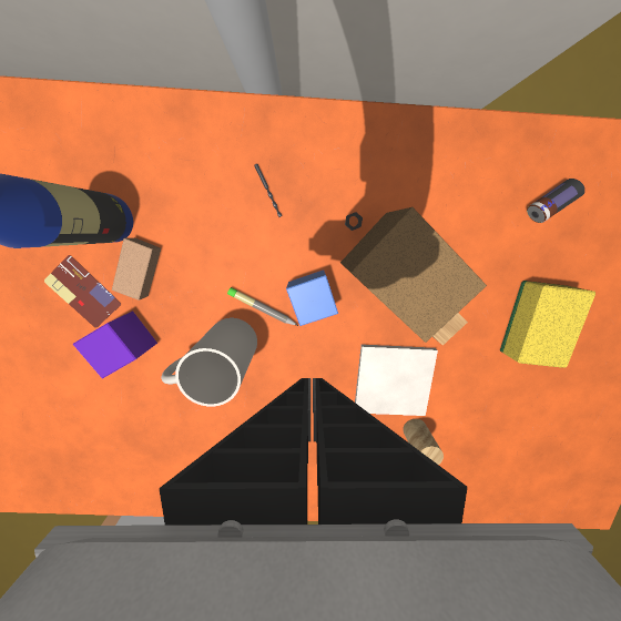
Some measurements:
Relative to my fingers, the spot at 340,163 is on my right.
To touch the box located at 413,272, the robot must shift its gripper 4.0 in to the right, 1.5 in up and 6.4 in forward.
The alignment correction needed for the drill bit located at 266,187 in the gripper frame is 2.1 in to the left and 5.1 in up.
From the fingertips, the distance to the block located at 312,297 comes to 8.2 in.
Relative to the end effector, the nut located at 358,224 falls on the right.
